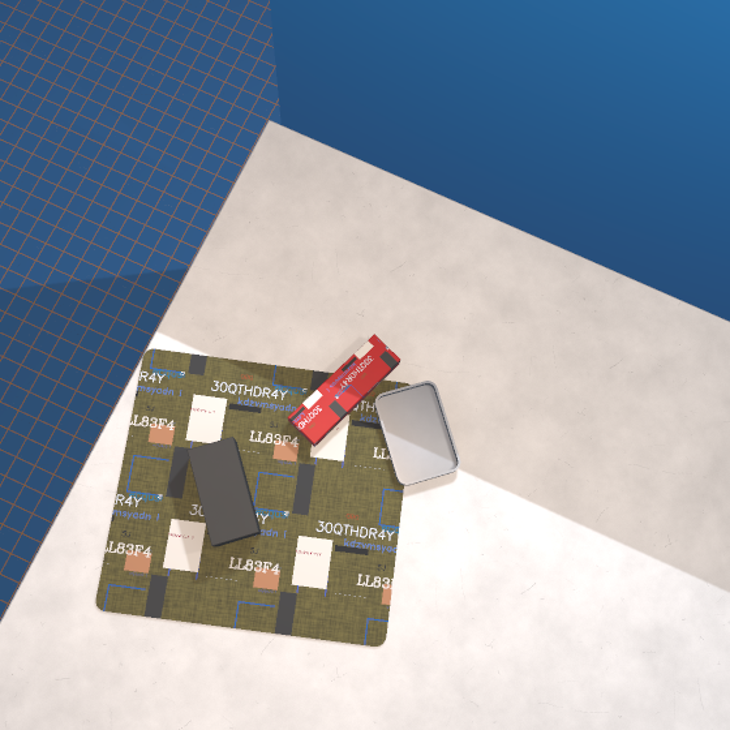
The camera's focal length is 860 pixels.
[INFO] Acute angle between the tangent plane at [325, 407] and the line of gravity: 90 degrees
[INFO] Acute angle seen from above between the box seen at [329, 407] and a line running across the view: 45 degrees
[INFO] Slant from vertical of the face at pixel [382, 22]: 0 degrees
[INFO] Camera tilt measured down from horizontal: 76 degrees
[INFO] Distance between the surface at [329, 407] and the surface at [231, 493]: 15 centimetres
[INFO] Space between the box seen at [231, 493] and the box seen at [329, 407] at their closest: 7 centimetres
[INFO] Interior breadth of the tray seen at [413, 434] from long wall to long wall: 7 centimetres
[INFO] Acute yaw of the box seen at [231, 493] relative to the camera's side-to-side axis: 73 degrees
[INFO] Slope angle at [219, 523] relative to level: 0 degrees
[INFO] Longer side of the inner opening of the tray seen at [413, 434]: 11 centimetres
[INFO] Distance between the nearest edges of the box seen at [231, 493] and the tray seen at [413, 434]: 17 centimetres
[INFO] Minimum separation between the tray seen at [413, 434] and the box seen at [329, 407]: 1 centimetre
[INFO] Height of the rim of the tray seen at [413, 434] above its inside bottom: 1 centimetre
